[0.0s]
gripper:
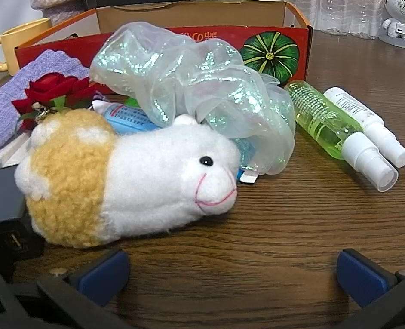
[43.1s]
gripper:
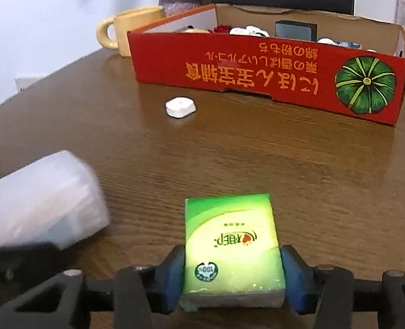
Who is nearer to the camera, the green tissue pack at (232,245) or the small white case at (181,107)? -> The green tissue pack, I think.
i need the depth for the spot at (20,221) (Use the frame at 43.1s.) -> Approximately 149 mm.
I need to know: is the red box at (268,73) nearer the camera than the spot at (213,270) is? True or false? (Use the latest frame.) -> false
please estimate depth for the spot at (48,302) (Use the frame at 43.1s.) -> Around 78 mm.
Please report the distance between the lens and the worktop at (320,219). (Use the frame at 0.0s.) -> Somewhere near 173 mm.
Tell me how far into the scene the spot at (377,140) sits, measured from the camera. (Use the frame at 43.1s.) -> Around 254 mm.
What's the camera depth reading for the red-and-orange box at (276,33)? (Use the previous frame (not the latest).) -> Around 268 mm.
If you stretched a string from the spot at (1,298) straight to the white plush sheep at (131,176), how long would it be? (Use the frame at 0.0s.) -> Best guess: 88 mm.
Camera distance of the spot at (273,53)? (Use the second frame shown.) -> Around 293 mm.
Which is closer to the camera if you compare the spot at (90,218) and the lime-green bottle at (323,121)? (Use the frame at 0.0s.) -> The spot at (90,218) is closer to the camera.
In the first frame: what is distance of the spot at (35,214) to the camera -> About 141 mm from the camera.
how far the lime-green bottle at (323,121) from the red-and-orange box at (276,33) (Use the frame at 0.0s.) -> Just about 104 mm.
